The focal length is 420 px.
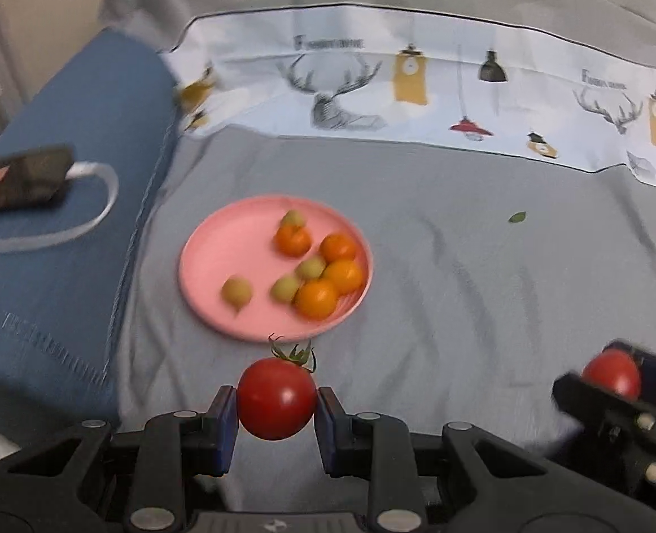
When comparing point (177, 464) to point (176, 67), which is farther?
point (176, 67)

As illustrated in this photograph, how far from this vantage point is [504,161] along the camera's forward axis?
621mm

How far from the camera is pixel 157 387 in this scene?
0.325 m

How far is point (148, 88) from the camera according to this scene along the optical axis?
19.96 inches

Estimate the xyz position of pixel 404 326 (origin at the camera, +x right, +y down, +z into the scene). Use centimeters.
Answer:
(7.6, 5.8, 40.8)

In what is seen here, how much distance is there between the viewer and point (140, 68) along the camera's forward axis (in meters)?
0.516

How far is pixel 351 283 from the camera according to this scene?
40.7cm

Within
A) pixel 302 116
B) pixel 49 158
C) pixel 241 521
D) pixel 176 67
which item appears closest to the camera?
pixel 241 521

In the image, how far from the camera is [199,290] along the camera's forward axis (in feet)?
1.321

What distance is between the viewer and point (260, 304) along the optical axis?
1.337 feet

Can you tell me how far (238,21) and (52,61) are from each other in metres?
0.561

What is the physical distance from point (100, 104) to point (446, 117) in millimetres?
552

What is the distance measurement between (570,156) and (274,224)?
55.4cm

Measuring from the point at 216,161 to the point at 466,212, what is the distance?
13.51 inches

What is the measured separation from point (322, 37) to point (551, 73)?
1.515 ft

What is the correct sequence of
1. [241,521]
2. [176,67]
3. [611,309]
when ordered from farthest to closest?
[176,67], [611,309], [241,521]

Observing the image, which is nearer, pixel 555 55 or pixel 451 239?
pixel 451 239

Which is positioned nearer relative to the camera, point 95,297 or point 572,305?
point 95,297

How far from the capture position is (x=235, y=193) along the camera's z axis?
1.694ft

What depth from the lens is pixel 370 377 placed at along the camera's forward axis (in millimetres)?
369

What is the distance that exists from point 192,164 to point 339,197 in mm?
210

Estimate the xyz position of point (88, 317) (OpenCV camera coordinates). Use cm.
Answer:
(-19.3, 3.9, 29.9)

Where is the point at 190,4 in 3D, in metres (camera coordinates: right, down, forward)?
(-0.216, -0.450, 0.584)
